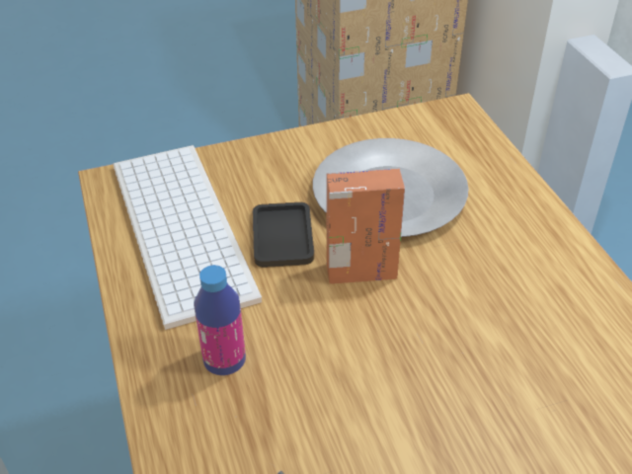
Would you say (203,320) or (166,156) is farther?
(166,156)

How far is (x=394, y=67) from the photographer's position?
220.2 cm

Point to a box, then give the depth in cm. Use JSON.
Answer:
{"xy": [363, 225], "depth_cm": 101.7}

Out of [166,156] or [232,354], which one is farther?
[166,156]

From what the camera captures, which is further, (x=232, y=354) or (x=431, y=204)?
(x=431, y=204)

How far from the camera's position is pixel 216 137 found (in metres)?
2.88

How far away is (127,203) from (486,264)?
0.53 m

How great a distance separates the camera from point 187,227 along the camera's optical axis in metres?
1.15

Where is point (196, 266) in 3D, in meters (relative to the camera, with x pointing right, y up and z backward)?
(-0.163, -0.040, -1.093)

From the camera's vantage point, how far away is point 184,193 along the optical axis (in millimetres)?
1203

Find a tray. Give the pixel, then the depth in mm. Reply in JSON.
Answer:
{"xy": [282, 234], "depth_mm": 1154}

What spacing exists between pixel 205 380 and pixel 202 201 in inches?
12.43

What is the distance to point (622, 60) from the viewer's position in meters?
1.86

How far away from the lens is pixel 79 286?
7.693ft

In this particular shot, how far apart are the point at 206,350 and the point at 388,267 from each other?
27.4cm

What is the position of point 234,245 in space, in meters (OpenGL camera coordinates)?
(-0.114, -0.012, -1.122)

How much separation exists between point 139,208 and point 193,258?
0.14 m

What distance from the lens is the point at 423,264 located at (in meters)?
1.11

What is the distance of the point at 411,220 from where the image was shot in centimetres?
117.0
